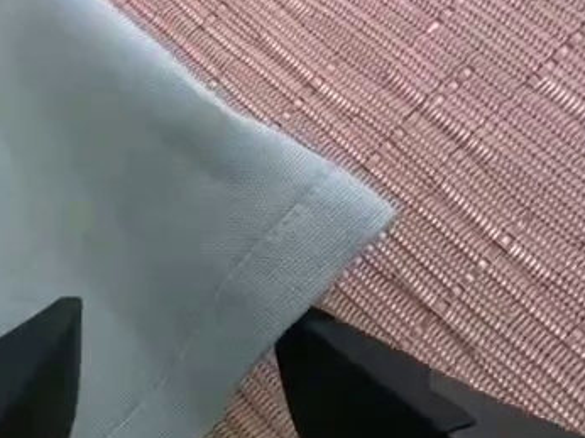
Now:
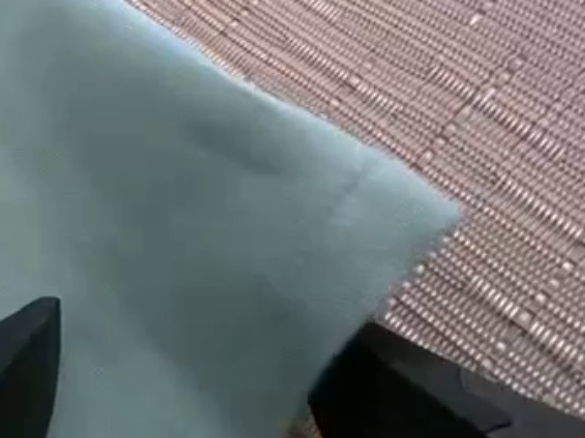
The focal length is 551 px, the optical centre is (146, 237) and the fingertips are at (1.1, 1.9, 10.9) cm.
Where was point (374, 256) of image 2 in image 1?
[319, 255]
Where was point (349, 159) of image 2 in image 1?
[303, 169]
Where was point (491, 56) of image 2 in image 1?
[442, 65]
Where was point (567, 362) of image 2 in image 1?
[470, 345]
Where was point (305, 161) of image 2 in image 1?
[264, 170]
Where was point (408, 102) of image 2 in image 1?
[363, 105]
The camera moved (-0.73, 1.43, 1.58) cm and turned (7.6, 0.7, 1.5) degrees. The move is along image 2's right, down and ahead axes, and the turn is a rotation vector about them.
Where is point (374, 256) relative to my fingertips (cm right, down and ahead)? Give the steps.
In image 1: (319, 255)
Lens distortion: small
Corrected for the turn = (319, 255) rotated by (-7.6, -0.7, -1.5) degrees = (315, 324)
Shift in y = 324 - 256 = 68 px
Pixels from centre = 324 - 237 = 87 px
Depth = (focal length * move down - pixels from centre * move ahead) / shift = (551 * 1.43 - 87 * 1.58) / 68 = (787.93 - 137.46) / 68 = 650.47 / 68 = 9.6 cm
Right of the camera = (x - centre x) * depth / focal length = (374 - 146) * 9.6 / 551 = 4.0 cm
Down from the camera = (y - centre y) * depth / focal length = (256 - 237) * 9.6 / 551 = 0.3 cm
Offset = (right, down, depth) - fingertips = (4.0, 0.3, 9.6) - (1.1, 1.9, 10.9) = (2.9, -1.6, -1.3) cm
Between the fingers? no
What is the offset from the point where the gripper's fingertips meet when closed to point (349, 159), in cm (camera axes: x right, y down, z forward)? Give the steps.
In image 1: (303, 169)
Lens distortion: small
Corrected for the turn = (303, 169) rotated by (-7.6, -0.7, -1.5) degrees = (294, 239)
Shift in y = 239 - 159 = 80 px
Pixels from centre = 239 - 237 = 2 px
Depth = (focal length * move down - pixels from centre * move ahead) / shift = (551 * 1.43 - 2 * 1.58) / 80 = (787.93 - 3.16) / 80 = 784.77 / 80 = 9.8 cm
Right of the camera = (x - centre x) * depth / focal length = (349 - 146) * 9.8 / 551 = 3.6 cm
Down from the camera = (y - centre y) * depth / focal length = (159 - 237) * 9.8 / 551 = -1.4 cm
Offset = (right, down, depth) - fingertips = (3.6, -1.4, 9.8) - (1.1, 1.9, 10.9) = (2.5, -3.3, -1.1) cm
Between the fingers? no
